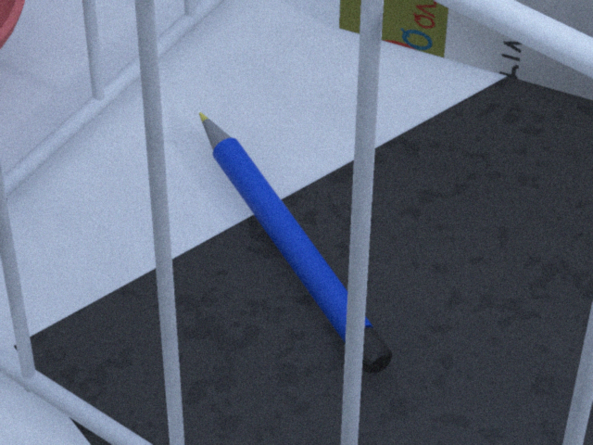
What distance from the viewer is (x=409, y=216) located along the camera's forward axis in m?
0.561

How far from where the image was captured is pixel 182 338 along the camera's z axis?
53.1cm

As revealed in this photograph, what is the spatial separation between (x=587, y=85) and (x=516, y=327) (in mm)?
95

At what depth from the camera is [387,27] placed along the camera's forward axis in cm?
60.3

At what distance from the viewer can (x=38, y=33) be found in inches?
24.08

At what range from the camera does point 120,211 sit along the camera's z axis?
0.562 m

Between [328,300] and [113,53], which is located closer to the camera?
[328,300]

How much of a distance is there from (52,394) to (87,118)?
4.14 inches

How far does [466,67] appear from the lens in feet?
1.979

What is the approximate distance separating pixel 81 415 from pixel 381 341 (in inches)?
3.37

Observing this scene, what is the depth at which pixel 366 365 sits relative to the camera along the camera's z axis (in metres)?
0.518

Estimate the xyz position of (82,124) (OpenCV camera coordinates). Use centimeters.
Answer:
(-6.7, -3.0, 57.8)

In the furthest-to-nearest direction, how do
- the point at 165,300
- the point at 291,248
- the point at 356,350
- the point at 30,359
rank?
the point at 291,248 > the point at 30,359 > the point at 165,300 > the point at 356,350

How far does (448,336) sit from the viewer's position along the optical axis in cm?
53.2

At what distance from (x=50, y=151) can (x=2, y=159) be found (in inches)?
0.66

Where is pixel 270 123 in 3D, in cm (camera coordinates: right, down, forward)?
(-0.8, -3.1, 58.6)

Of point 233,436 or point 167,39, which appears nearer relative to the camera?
point 233,436
